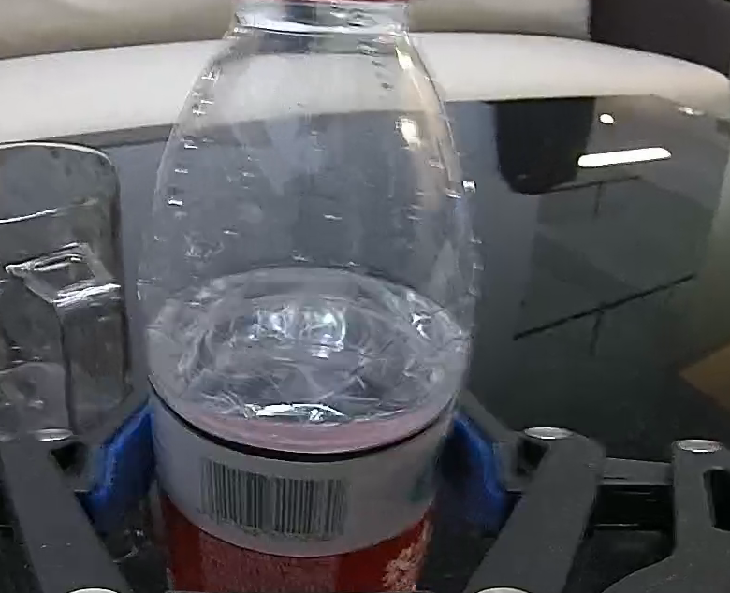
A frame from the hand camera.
Operator: Please report the distance between the lens and point (245, 151). Give it in millimetres.
Robot: Point (245, 151) sits about 101 millimetres away.
Operator: Distance between point (278, 398) and point (143, 552) please
Give it in millimetres.
Robot: Best guess: 108 millimetres.
Operator: what is distance of point (91, 179) to the camera
Give it in millimetres.
Robot: I'd estimate 214 millimetres.
Operator: Is the separation between point (89, 177) and the camera under 100 millimetres? True or false?
Robot: False.
Operator: 200 millimetres — is point (375, 231) closer than that to the camera? True or false?
Robot: True.
Operator: Estimate the distance from the camera to point (280, 79). Give it in millimetres.
Robot: Maybe 100 millimetres.
